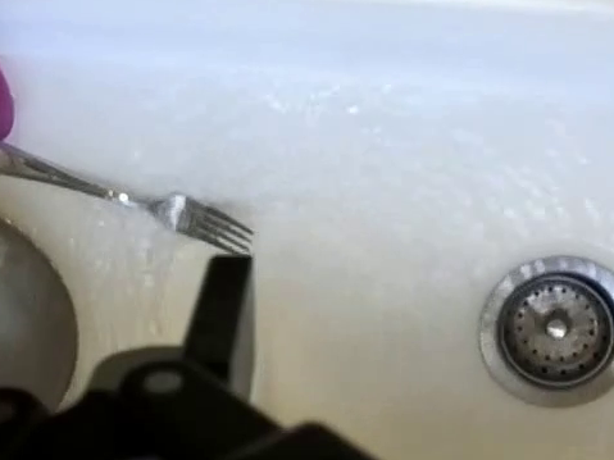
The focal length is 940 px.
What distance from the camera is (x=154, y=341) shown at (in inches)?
27.02

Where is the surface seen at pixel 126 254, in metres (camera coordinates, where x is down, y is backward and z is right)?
(0.017, -0.671, -0.128)

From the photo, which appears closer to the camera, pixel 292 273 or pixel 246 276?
pixel 246 276

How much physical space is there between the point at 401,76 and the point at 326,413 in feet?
0.822

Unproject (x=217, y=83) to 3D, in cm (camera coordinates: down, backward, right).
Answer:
(-10.0, -63.9, -6.1)

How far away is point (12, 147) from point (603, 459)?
1.563 feet

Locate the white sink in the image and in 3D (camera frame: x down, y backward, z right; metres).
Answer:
(396, 45), at (-0.123, -0.621, 0.060)

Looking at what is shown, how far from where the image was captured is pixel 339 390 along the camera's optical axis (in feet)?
2.255

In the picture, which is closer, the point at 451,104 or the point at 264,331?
the point at 451,104

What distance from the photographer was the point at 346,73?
24.92 inches

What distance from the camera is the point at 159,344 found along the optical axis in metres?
0.686

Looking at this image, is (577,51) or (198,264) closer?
(577,51)

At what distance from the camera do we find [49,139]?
0.655 m

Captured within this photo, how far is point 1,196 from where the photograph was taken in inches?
26.24

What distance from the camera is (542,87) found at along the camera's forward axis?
24.72 inches

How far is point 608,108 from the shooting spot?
0.629 m

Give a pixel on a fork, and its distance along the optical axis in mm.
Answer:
[116, 195], 658 mm

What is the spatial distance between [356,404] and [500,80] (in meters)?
0.254

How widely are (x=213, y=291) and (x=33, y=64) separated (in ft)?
1.784

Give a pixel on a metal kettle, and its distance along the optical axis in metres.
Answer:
[0,304], 0.609 metres
